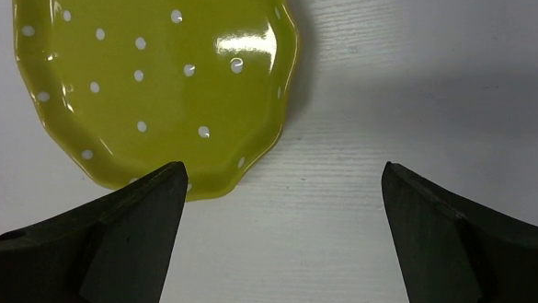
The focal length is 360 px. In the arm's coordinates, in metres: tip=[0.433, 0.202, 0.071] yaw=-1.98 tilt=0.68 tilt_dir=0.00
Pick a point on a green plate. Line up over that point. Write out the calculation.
Green plate: pixel (157, 42)
Spot straight below the gripper: (317, 130)
Error right in the picture ≈ -0.097 m
Error up in the picture ≈ 0.051 m
Picture right, in the arm's axes = (cos(yaw), sin(yaw)) = (cos(-1.98), sin(-1.98)) = (-0.398, -0.917)
Picture up, in the arm's axes = (-sin(yaw), cos(yaw)) = (0.917, -0.398)
Move = error right × picture right + error up × picture up = -0.097 × (-0.398, -0.917) + 0.051 × (0.917, -0.398) = (0.085, 0.069) m
Goal = tip + move = (0.433, 0.202) + (0.085, 0.069) = (0.518, 0.271) m
Length of the move = √(0.085² + 0.069²) = 0.109 m
Lined up to begin with (within 0.02 m)? 0.109 ≥ 0.02, so no
